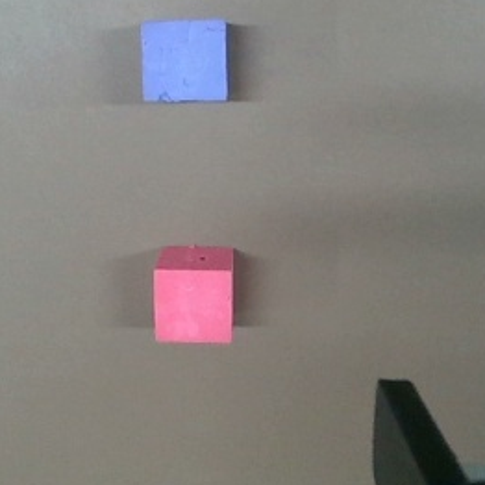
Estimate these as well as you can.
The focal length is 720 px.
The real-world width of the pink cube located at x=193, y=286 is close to 6.2 centimetres.
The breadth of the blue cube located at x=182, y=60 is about 6.2 centimetres.
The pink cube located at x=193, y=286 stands 5.7 centimetres high.
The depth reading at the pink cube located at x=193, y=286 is 55.2 centimetres.
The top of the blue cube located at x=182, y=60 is 5.9 centimetres above the tabletop.
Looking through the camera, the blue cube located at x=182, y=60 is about 52.5 centimetres away.
